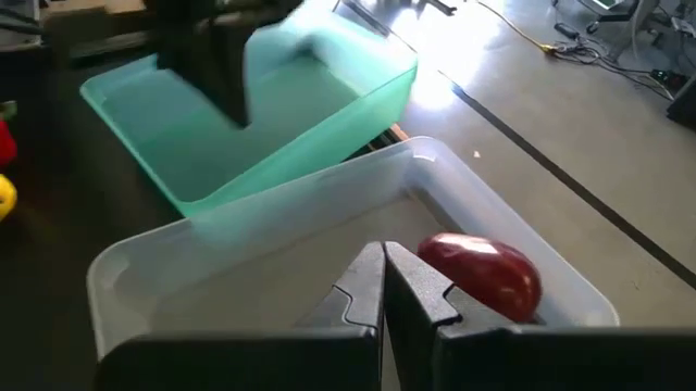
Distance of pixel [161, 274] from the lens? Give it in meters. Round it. Pixel [161, 274] sits about 0.24 m away.
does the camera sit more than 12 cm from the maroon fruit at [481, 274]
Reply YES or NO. YES
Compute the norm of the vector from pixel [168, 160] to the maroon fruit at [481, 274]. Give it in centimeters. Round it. Best guess: 30 cm.
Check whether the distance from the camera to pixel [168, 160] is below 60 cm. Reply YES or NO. YES
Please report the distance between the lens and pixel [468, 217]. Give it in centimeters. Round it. About 29 cm from the camera.
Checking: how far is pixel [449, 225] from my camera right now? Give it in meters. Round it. Around 0.31 m.
